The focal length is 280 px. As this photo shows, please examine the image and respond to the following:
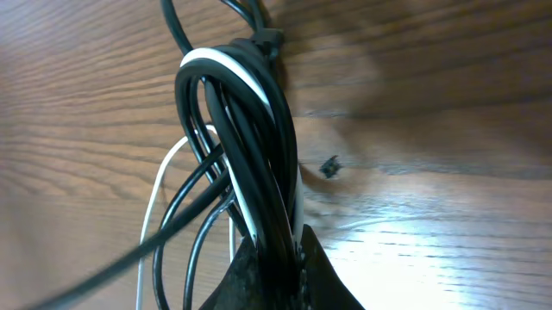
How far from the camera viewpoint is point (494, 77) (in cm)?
10.7

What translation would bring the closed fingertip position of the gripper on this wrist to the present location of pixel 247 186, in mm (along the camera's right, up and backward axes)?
(-7, 26, 18)

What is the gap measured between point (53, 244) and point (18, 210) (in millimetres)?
82

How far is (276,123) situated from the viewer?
3.33 inches

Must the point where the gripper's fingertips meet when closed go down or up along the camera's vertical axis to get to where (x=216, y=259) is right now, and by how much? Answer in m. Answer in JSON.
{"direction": "down", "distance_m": 0.039}

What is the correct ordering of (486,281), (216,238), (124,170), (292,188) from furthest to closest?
(124,170) → (216,238) → (486,281) → (292,188)

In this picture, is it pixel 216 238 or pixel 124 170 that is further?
pixel 124 170

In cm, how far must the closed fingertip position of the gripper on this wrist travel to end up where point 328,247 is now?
6.6

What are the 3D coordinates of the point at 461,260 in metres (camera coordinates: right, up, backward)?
(0.082, -0.047, -0.122)

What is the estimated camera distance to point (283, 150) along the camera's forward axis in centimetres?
8.6

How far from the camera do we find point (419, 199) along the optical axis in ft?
0.415

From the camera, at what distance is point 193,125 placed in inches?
5.09

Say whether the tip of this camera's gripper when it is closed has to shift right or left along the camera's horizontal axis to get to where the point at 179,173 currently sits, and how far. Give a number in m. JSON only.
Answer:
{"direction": "left", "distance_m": 0.066}

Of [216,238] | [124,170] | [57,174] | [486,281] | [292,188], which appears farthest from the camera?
[57,174]

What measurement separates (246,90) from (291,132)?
0.062 ft

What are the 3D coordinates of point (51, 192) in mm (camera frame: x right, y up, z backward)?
(-239, -42, -299)

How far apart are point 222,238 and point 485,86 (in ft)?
0.540

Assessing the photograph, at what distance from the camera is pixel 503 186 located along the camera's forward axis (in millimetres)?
111

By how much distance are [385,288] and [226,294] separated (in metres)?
0.113

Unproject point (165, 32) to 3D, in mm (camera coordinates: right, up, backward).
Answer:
(-72, 82, -187)

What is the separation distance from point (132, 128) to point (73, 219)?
0.144m

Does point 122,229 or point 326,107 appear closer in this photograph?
point 326,107

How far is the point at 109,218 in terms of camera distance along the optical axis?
9.92 inches

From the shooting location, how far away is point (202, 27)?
17.2cm

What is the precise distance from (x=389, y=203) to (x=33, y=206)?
39.1cm

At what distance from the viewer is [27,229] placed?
0.344 m

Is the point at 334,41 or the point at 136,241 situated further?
the point at 136,241
